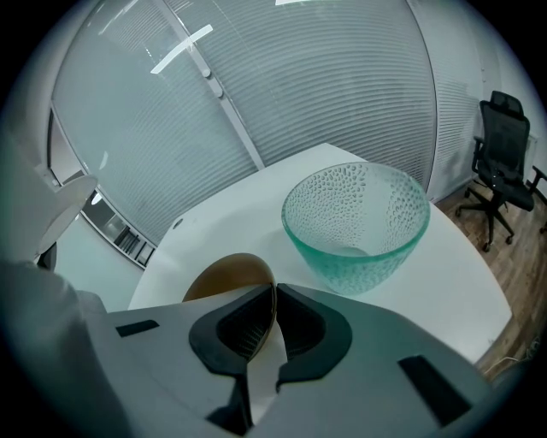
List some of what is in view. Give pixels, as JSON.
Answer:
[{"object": "green dimpled glass bowl", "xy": [358, 221]}]

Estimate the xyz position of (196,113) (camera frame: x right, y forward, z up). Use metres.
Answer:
(-0.321, 0.396, 0.430)

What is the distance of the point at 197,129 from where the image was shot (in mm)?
439

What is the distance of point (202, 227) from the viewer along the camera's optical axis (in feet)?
1.176

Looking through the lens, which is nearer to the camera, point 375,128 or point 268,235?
point 268,235

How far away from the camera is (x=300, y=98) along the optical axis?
393 millimetres

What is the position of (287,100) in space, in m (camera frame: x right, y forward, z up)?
(0.053, 0.397, 0.455)

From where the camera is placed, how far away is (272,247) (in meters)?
0.204

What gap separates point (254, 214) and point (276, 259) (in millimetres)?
134

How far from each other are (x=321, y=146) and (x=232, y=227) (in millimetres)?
403

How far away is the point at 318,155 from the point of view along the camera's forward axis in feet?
1.216

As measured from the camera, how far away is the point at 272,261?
0.186 metres

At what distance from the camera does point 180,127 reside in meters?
0.420

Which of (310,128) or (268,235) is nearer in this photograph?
(268,235)

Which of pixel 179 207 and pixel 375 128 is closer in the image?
pixel 375 128

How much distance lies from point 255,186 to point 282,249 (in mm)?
255

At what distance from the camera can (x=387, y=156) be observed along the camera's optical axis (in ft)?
1.732

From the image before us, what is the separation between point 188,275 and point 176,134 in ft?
1.933
